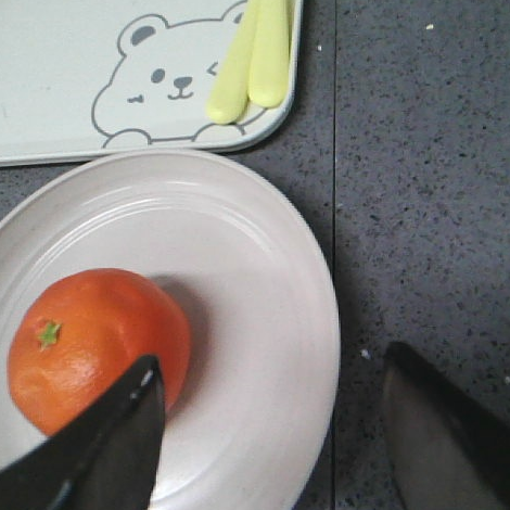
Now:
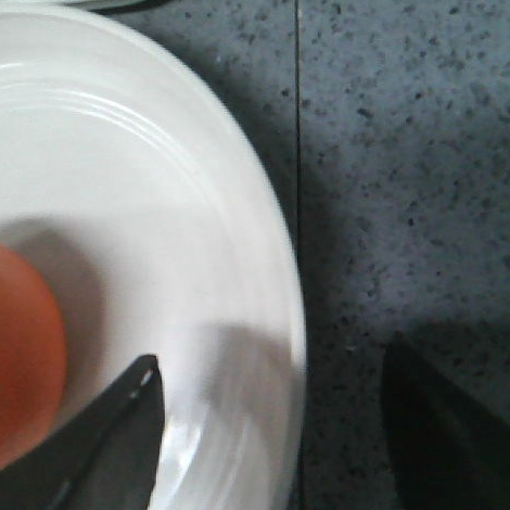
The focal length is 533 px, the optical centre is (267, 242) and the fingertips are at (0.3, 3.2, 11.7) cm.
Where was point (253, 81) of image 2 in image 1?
[306, 197]
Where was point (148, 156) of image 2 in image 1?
[242, 239]
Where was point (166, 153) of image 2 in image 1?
[254, 237]
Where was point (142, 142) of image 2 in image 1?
[239, 230]
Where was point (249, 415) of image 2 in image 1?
[303, 389]
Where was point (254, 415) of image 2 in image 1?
[307, 389]
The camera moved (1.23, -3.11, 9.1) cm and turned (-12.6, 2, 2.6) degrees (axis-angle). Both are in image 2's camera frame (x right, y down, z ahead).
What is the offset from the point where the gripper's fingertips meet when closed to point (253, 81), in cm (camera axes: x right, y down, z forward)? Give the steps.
Same point in image 1: (306, 197)
Lens distortion: small
Corrected for the turn = (306, 197) rotated by (12.6, -2, -2.6) degrees = (284, 74)
Disparity in x = 284 − 253 = 31 px
Pixels from centre = 284 − 267 = 17 px
Depth = (focal length × move right − pixels from centre × move ahead) / disparity = (533 × 1.23 − 17 × 9.1) / 31 = (655.59 − 154.7) / 31 = 500.89 / 31 = 16.2 cm
Right of the camera = (x − centre x) × depth / focal length = (253 − 267) × 16.2 / 533 = -0.4 cm
Down from the camera = (y − centre y) × depth / focal length = (81 − 242) × 16.2 / 533 = -4.9 cm
From the fingertips = (right, down, depth) − fingertips = (-0.4, -4.9, 16.2) − (0.3, 3.2, 11.7) = (-0.7, -8.1, 4.5) cm
Between the fingers? no
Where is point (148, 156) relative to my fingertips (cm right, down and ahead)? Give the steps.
Same point in image 1: (242, 239)
Lens distortion: small
Corrected for the turn = (242, 239) rotated by (12.6, -2, -2.6) degrees = (220, 121)
Disparity in x = 220 − 148 = 72 px
Pixels from centre = 220 − 267 = -47 px
Depth = (focal length × move right − pixels from centre × move ahead) / disparity = (533 × 1.23 − (-47) × 9.1) / 72 = (655.59 − (-427.7)) / 72 = 1083.29 / 72 = 15.0 cm
Right of the camera = (x − centre x) × depth / focal length = (148 − 267) × 15.0 / 533 = -3.3 cm
Down from the camera = (y − centre y) × depth / focal length = (156 − 242) × 15.0 / 533 = -2.4 cm
From the fingertips = (right, down, depth) − fingertips = (-3.3, -2.4, 15.0) − (0.3, 3.2, 11.7) = (-3.6, -5.6, 3.3) cm
Between the fingers? no
